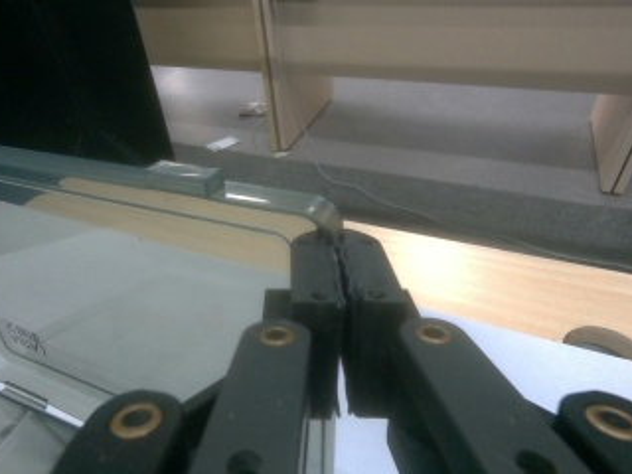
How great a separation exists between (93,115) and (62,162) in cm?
134.0

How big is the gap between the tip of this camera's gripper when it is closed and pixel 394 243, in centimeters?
26.7

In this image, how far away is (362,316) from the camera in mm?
78

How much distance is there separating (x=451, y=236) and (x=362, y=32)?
2.407 ft

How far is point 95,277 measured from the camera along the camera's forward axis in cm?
17.9

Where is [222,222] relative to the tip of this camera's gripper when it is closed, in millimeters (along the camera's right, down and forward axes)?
(-34, -12, 27)

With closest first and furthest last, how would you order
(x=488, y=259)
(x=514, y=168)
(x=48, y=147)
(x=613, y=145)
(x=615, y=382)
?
(x=615, y=382) → (x=488, y=259) → (x=48, y=147) → (x=613, y=145) → (x=514, y=168)

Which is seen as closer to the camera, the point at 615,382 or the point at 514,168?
the point at 615,382

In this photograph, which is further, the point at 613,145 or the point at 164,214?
the point at 613,145

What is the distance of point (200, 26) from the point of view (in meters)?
1.608

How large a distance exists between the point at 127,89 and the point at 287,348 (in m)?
1.406

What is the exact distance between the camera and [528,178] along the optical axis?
62.17 inches

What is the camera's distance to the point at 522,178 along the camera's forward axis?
1.582 m

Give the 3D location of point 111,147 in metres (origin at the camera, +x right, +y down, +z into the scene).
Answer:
(-0.679, -0.298, 1.390)

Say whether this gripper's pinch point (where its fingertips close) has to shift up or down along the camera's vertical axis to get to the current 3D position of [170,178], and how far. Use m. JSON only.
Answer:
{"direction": "up", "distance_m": 0.026}

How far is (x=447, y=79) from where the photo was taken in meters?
1.459

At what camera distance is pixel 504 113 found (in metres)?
1.987

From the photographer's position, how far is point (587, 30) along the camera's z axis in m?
1.234

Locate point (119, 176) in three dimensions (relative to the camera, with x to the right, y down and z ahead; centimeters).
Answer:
(-7.2, -2.2, 15.4)

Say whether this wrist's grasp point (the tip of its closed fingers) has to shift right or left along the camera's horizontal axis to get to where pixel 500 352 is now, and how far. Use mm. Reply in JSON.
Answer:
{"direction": "right", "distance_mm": 107}

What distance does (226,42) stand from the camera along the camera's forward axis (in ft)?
5.288

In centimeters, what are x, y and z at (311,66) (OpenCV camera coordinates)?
(-2.0, -62.8, 158.1)

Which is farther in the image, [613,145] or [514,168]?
[514,168]

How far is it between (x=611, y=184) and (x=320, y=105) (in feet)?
4.058

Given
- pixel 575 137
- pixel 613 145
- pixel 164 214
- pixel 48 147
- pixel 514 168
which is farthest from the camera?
pixel 575 137

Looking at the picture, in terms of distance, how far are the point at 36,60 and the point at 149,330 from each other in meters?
1.304

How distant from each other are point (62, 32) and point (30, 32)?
0.077 m
